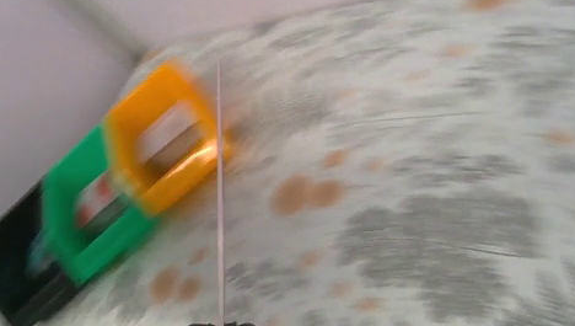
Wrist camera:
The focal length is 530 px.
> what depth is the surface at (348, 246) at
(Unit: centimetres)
45.3 centimetres
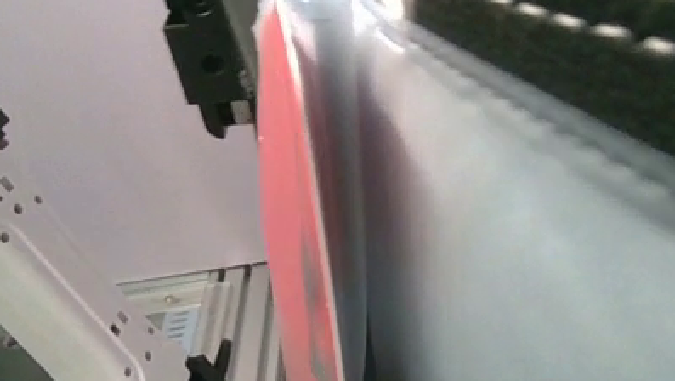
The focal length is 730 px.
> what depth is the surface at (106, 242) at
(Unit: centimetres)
80.0 centimetres
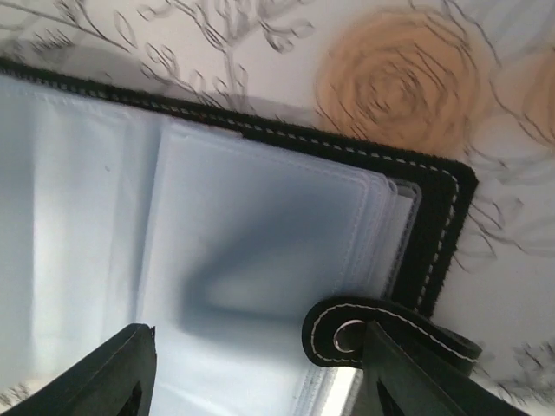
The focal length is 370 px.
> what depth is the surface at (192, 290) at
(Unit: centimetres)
11.7 centimetres
